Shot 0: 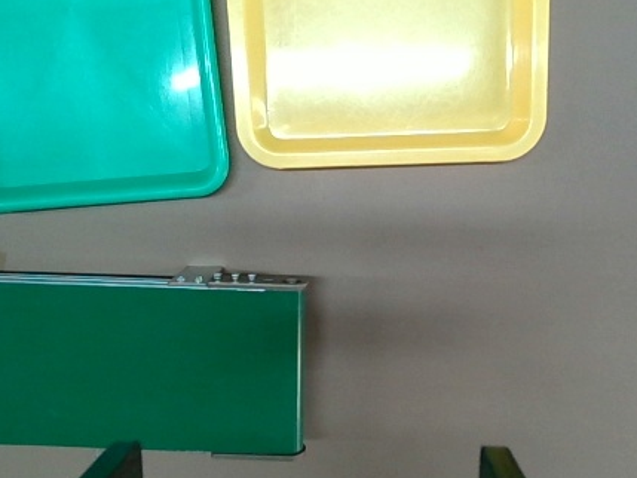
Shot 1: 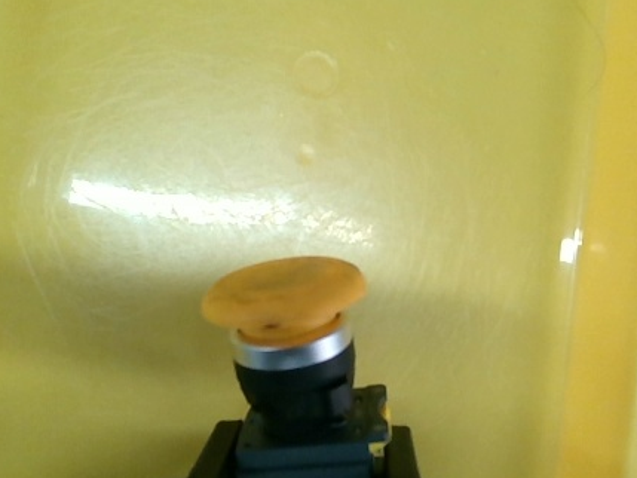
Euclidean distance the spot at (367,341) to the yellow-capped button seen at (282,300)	0.081 metres
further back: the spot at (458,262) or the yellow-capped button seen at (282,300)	The spot at (458,262)
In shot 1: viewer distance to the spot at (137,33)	0.197 metres
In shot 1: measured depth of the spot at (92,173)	0.194 metres
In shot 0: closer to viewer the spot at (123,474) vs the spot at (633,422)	The spot at (123,474)
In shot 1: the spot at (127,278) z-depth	0.195 metres
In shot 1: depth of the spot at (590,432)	0.205 metres
